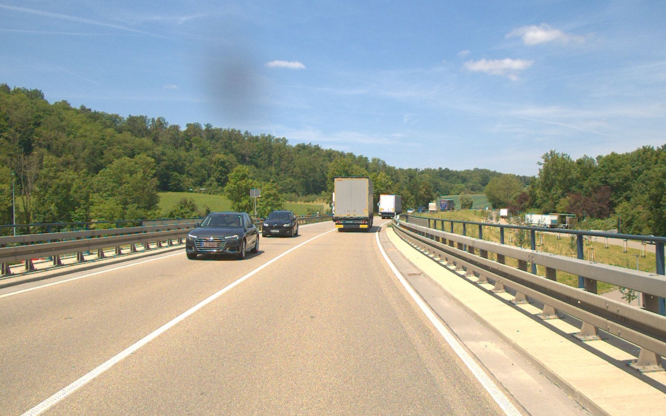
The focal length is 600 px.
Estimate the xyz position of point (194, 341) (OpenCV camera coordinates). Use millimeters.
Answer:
(-1635, 1504, 7135)

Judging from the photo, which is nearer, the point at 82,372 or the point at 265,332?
the point at 82,372

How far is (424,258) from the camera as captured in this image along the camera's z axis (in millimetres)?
18509

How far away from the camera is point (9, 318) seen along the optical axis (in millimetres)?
8566

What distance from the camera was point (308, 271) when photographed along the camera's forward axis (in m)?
15.7

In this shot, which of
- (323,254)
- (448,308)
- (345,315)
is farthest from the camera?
(323,254)

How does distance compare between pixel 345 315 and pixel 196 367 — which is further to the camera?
pixel 345 315

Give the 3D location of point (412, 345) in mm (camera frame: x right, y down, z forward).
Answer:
(925, 1527, 6965)

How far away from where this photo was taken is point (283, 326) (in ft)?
26.6

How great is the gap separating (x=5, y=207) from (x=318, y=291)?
35.6 m

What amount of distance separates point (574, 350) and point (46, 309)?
302 inches

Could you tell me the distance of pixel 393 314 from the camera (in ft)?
30.1

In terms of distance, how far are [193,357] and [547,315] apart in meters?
4.68

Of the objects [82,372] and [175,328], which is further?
[175,328]

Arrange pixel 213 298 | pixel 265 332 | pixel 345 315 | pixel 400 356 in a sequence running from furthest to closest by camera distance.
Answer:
pixel 213 298, pixel 345 315, pixel 265 332, pixel 400 356

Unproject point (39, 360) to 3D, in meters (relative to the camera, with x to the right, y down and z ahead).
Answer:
(-3.05, 1.50, 6.28)

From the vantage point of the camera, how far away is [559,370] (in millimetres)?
5591

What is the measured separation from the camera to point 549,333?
7.17 metres

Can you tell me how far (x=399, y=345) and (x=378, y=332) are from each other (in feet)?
2.40

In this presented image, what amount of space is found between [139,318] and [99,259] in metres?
9.76

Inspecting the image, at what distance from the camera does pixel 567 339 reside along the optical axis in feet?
22.1

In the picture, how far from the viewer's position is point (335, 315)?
29.7ft

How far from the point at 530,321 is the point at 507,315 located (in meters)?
0.66
